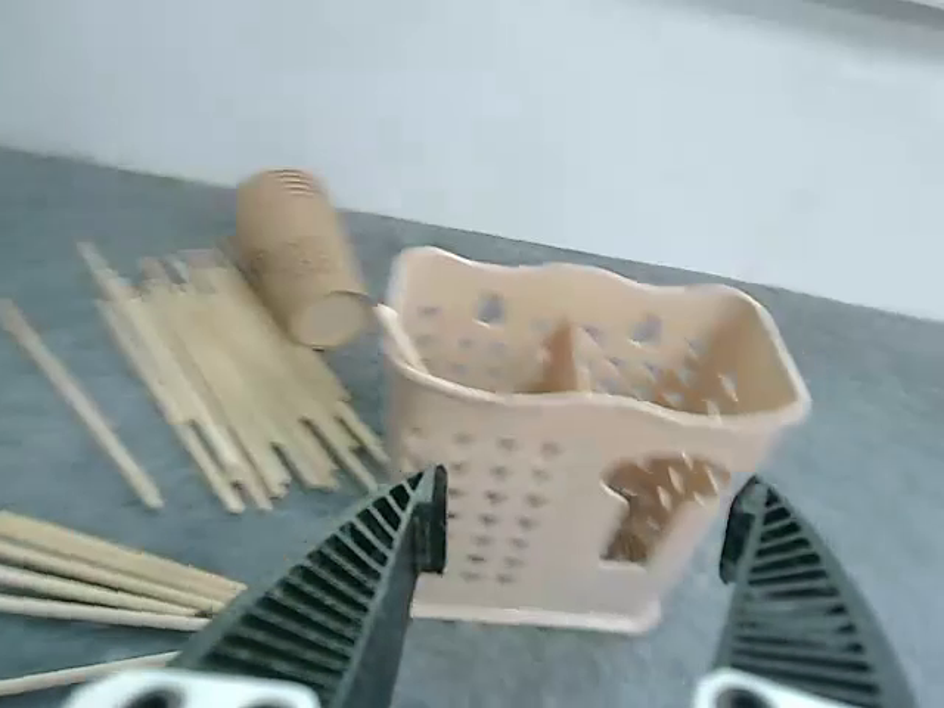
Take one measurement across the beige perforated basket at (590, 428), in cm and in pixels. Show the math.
True span ≈ 17.2 cm
Edges: (571, 627), (600, 270)
Span in pixels = √((600 − 571)² + (627 − 270)²) = 358 px
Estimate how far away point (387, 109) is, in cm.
52.4
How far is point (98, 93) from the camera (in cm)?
52.5
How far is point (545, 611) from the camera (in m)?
0.32
